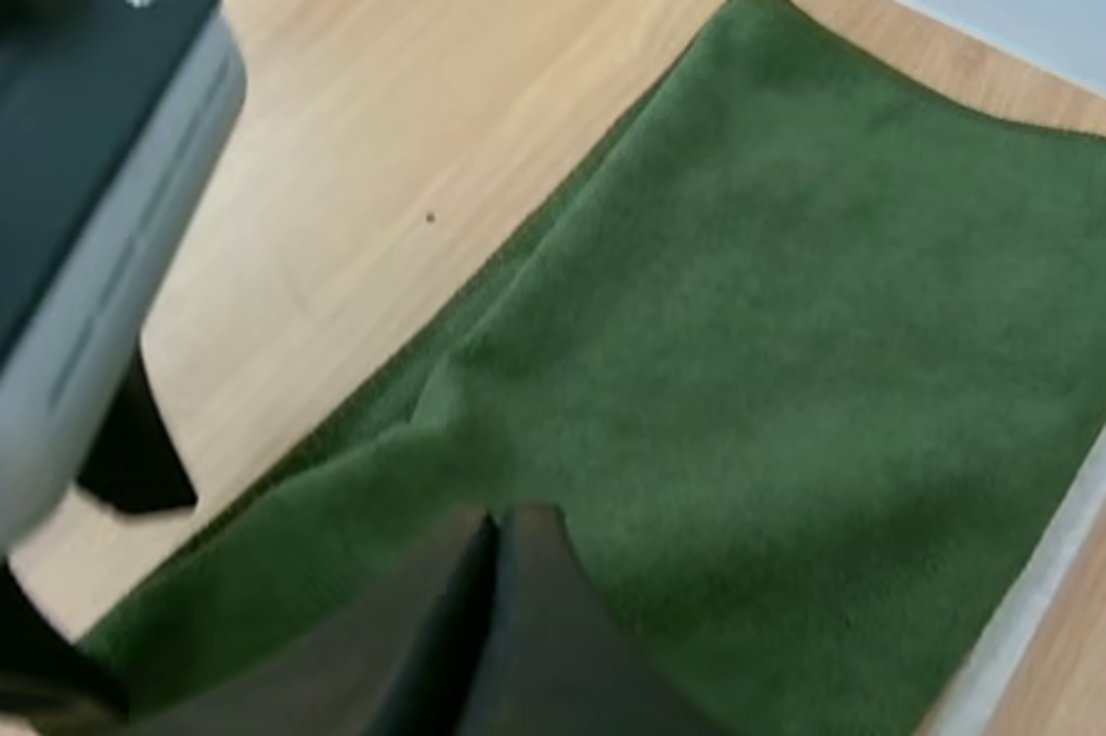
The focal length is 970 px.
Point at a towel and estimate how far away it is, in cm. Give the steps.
Location: (854, 328)
Edges: (488, 266), (928, 709)
Apparent size = sqrt((928 - 488)**2 + (709 - 266)**2) = 624 px
Actual size ~ 19.7 cm
Distance from the camera = focal length * actual size / apparent size = 970 * 19.7 / 624 = 30.6 cm
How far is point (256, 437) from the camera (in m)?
0.32
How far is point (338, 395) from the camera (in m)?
0.32
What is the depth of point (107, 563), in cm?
29.7
